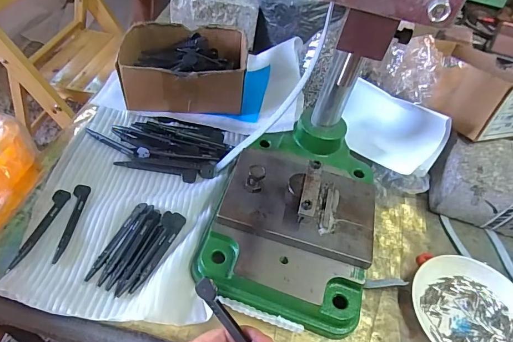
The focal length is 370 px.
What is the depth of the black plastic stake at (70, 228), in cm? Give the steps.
Edges: (84, 184), (51, 263)
True span ≈ 8.9 cm
Span in pixels = √((84 - 51)² + (263 - 184)²) = 86 px
Distance = focal length × true span / span in pixels = 370 × 8.9 / 86 = 38.3 cm
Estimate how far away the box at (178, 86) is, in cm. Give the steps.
Edges: (115, 68), (246, 68)
True span ≈ 18.3 cm
Span in pixels = 246 - 115 = 131 px
Distance = focal length × true span / span in pixels = 370 × 18.3 / 131 = 51.7 cm
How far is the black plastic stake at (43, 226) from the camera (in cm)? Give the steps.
Edges: (66, 191), (6, 271)
True span ≈ 10.2 cm
Span in pixels = √((66 - 6)² + (271 - 191)²) = 100 px
Distance = focal length × true span / span in pixels = 370 × 10.2 / 100 = 37.7 cm
